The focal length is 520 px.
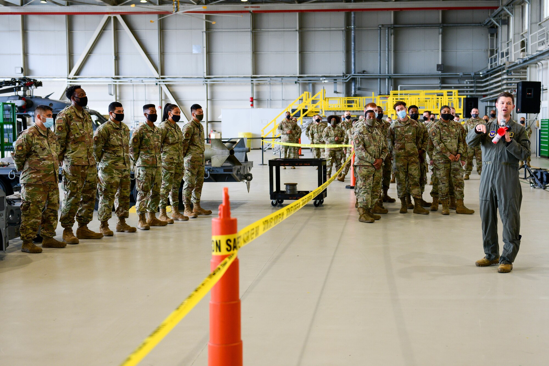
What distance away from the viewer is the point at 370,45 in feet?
95.2

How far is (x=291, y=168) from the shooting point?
58.3ft

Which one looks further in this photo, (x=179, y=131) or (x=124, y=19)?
(x=124, y=19)

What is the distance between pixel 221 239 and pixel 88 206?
4749mm

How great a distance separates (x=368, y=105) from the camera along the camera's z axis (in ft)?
26.2

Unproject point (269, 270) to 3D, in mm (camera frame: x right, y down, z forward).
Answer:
(-44, 842, 5020)

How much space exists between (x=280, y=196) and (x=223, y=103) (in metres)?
21.9

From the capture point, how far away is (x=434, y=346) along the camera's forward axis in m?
3.20

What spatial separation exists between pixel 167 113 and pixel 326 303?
477cm

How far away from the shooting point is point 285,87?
98.1 ft

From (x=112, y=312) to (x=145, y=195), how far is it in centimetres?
354

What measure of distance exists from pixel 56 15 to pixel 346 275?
96.4 ft

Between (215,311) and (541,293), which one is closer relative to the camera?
(215,311)

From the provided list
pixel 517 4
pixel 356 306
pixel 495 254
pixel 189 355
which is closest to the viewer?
pixel 189 355

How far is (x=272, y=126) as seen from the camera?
1154 inches

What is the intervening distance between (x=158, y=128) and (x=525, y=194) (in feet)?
24.6

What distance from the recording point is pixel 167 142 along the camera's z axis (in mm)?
7805

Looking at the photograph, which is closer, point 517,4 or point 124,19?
point 517,4

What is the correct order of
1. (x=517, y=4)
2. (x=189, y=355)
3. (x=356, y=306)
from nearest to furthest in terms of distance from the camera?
(x=189, y=355)
(x=356, y=306)
(x=517, y=4)

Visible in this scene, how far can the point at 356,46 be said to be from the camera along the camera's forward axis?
29.1 m

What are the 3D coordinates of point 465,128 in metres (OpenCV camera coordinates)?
(5.52, -1.58, 15.06)

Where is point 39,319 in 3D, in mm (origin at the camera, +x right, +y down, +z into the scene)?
(-1673, 973, 3725)

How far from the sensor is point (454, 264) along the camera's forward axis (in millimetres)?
5219
